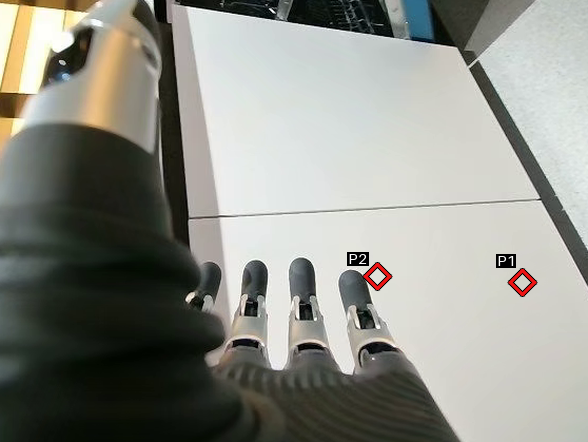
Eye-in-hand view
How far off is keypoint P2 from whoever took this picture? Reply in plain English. The depth is 18.6 inches.
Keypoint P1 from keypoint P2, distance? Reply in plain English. Just about 9.9 inches.
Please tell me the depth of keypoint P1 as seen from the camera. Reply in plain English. Around 21.9 inches.
